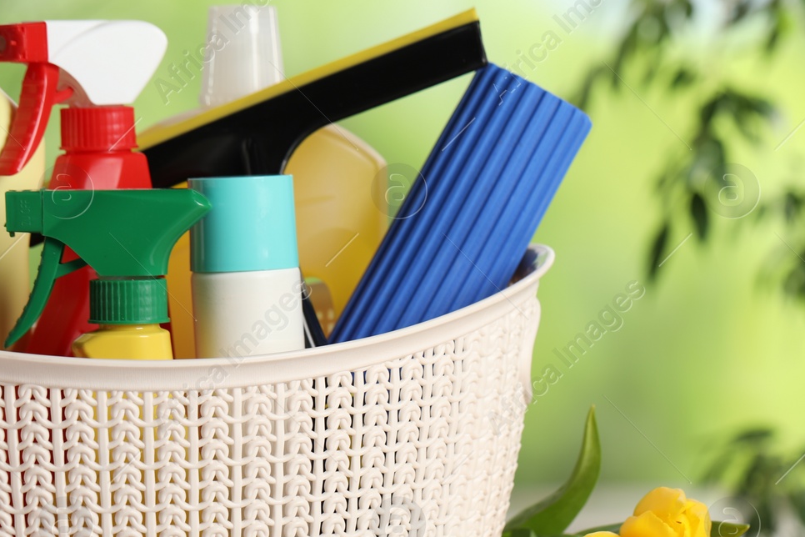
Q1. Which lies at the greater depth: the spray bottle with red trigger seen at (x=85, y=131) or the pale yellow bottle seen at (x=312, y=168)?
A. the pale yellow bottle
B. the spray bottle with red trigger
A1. A

